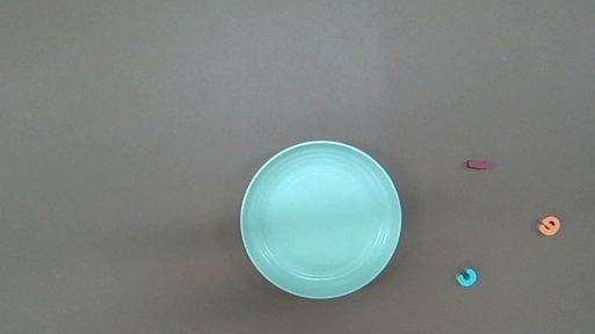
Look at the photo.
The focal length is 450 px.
the green plate at (320,218) - width (centimeters):
19.8
distance from camera to the green plate at (320,218) (centimeters):
57.5
